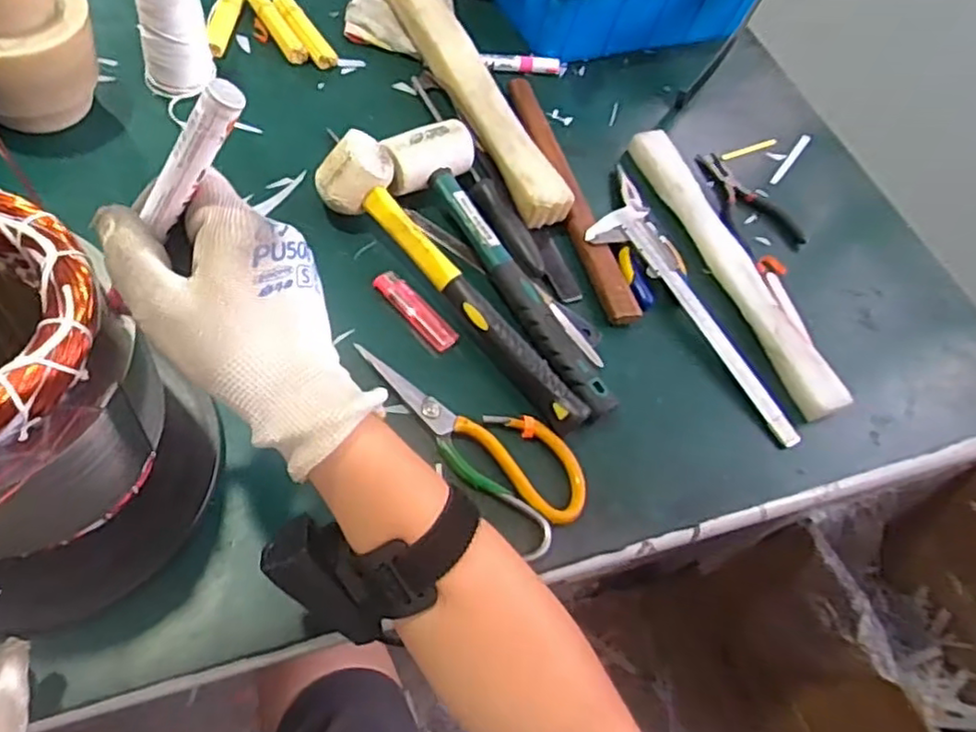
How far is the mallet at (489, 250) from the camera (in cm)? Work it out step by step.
Endpoints: (433, 124), (593, 417)
Physical span ≈ 25.8 cm
Span in the image = √((593 − 433)² + (417 − 124)²) = 334 px
Focal length ≈ 660 px
Depth = focal length × physical span ÷ span in the image = 660 × 25.8 ÷ 334 = 51.0 cm
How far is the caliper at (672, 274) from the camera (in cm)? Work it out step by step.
Endpoints: (616, 170), (797, 444)
Physical span ≈ 26.4 cm
Span in the image = √((797 − 616)² + (444 − 170)²) = 328 px
Depth = focal length × physical span ÷ span in the image = 660 × 26.4 ÷ 328 = 53.1 cm
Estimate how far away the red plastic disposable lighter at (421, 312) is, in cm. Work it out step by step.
Endpoints: (378, 275), (451, 348)
Physical span ≈ 7.9 cm
Span in the image = √((451 − 378)² + (348 − 275)²) = 103 px
Depth = focal length × physical span ÷ span in the image = 660 × 7.9 ÷ 103 = 50.6 cm
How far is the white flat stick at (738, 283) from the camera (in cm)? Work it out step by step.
Endpoints: (644, 131), (833, 413)
Physical span ≈ 28.7 cm
Span in the image = √((833 − 644)² + (413 − 131)²) = 339 px
Depth = focal length × physical span ÷ span in the image = 660 × 28.7 ÷ 339 = 55.9 cm
